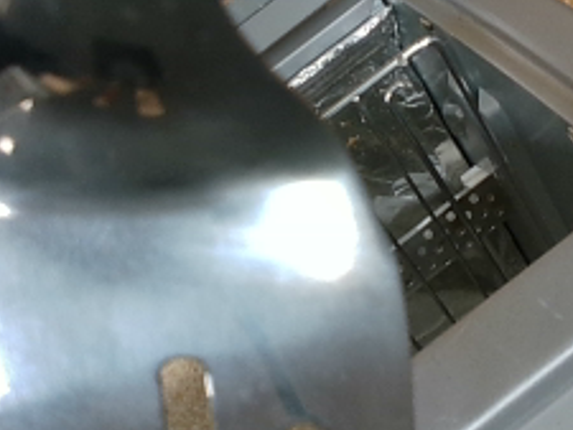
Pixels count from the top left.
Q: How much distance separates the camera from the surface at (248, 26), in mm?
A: 303 millimetres
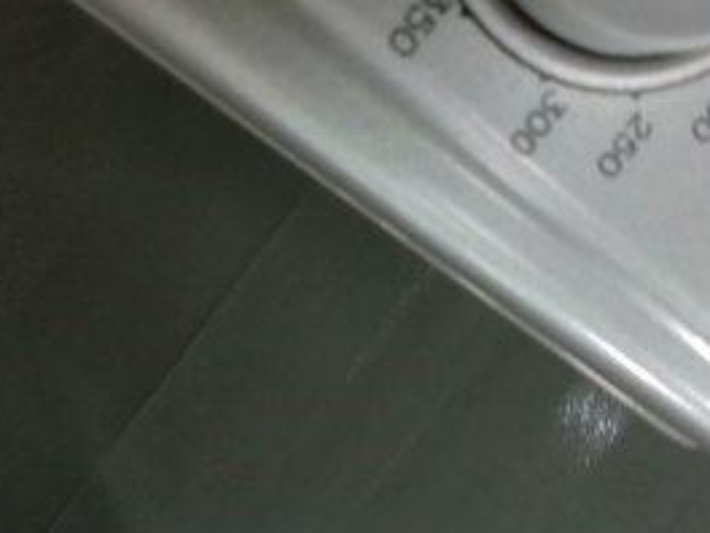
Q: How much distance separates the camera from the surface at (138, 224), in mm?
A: 406 millimetres
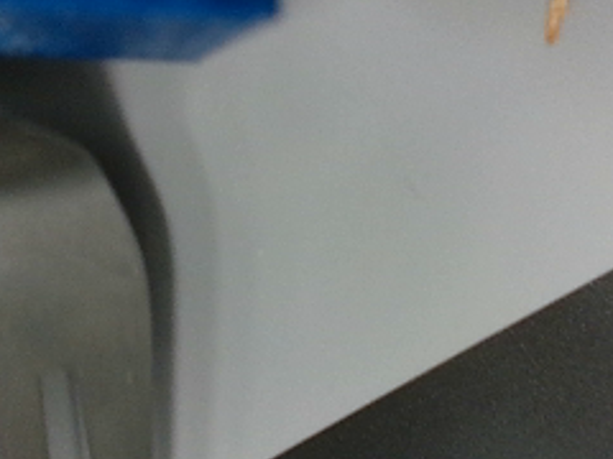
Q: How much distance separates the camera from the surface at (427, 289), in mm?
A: 111 millimetres
